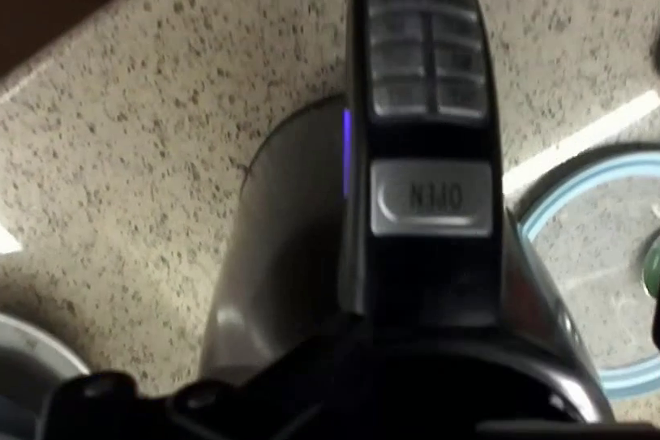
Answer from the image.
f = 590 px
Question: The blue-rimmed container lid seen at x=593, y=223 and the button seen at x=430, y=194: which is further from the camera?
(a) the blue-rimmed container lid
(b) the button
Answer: (a) the blue-rimmed container lid

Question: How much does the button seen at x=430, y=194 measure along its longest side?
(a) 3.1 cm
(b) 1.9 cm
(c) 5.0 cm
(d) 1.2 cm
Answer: (a) 3.1 cm

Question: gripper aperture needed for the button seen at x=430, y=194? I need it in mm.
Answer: 19 mm

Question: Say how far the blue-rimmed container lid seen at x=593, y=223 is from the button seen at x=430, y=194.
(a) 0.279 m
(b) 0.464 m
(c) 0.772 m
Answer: (a) 0.279 m

